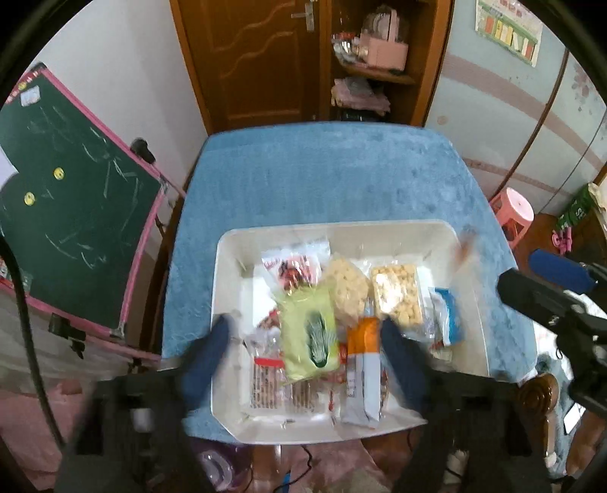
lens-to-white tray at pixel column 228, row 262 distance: 29.6 cm
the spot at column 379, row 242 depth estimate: 31.8 cm
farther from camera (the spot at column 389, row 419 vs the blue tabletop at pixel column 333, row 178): the blue tabletop at pixel column 333, row 178
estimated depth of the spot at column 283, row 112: 143.4 cm
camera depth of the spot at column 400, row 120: 91.9 cm
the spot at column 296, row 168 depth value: 45.4 cm
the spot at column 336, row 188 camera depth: 42.4 cm
